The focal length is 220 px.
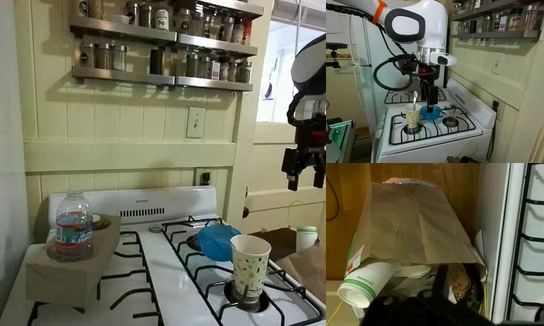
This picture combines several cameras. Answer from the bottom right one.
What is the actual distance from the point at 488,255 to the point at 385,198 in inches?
12.68

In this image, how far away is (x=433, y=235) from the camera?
1.690 ft

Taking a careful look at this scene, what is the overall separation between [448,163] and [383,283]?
3.228 feet

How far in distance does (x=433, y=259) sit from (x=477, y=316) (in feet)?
1.248

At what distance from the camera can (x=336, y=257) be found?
4.956 feet

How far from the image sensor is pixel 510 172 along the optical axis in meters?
0.345

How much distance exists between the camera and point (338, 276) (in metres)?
1.543

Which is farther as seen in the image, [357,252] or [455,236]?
[455,236]

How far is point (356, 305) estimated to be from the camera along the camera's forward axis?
42.5 centimetres

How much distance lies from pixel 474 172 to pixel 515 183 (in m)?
0.976

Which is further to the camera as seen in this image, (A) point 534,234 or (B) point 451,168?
(B) point 451,168

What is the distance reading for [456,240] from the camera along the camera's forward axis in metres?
0.544

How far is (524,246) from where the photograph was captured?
0.385 metres

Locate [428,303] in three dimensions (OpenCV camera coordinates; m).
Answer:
(-0.003, 0.029, 0.108)

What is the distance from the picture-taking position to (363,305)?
42.1cm

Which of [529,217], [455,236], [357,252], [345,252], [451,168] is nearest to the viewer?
[529,217]

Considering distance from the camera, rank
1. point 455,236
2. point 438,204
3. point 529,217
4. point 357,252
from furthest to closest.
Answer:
1. point 438,204
2. point 455,236
3. point 357,252
4. point 529,217

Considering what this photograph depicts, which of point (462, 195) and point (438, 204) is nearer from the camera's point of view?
point (438, 204)

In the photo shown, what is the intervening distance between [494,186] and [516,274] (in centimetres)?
19.3

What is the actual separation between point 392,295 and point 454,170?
889mm

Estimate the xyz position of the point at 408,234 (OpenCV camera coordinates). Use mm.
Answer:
(-56, -22, 494)

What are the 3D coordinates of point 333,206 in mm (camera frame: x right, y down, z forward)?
(-594, -226, 1422)

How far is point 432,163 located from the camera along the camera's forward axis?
1.270m
